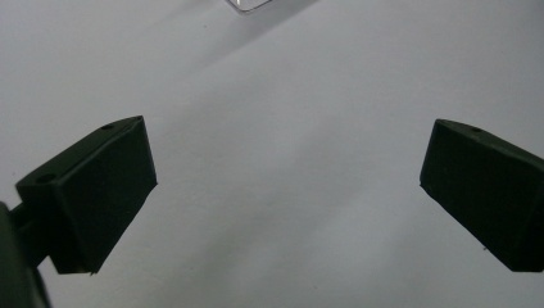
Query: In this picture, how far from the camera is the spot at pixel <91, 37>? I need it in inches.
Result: 8.6 in
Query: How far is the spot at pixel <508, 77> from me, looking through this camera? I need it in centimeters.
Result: 20.5 cm
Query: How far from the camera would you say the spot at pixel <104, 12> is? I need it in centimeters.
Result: 23.2 cm
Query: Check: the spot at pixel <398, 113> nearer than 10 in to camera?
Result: yes
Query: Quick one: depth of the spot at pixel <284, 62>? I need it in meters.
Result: 0.209 m
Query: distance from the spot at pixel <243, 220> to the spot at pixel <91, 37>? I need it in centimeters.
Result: 19.1 cm
